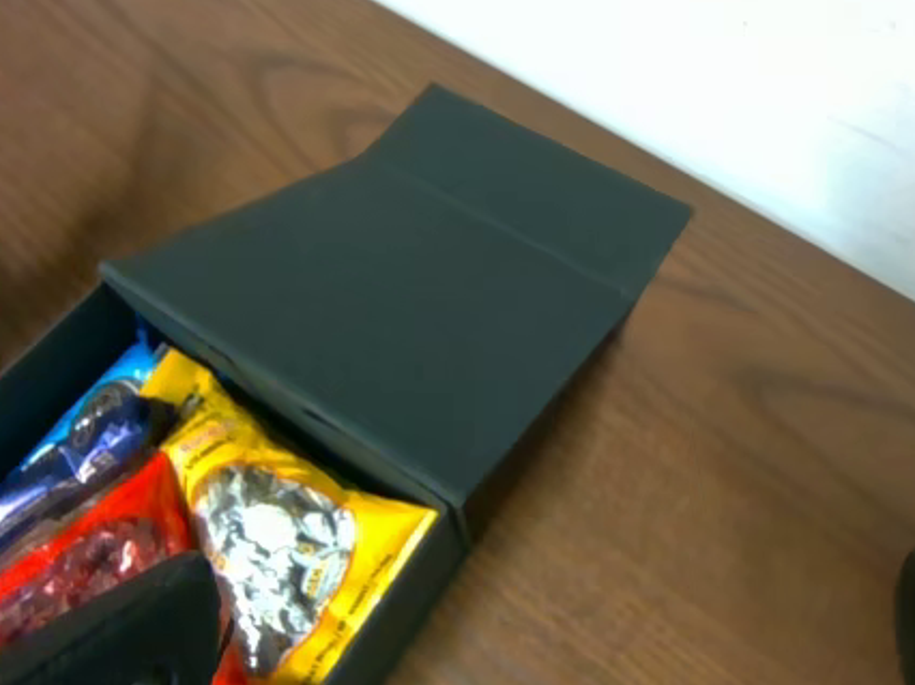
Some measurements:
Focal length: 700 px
whats the distance gripper tips -> the yellow packet
Answer in m. -> ~0.219 m.
Robot, is the box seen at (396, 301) under 0.2 m from your finger tips? Write 1 for yes and 0 for no. -> 0
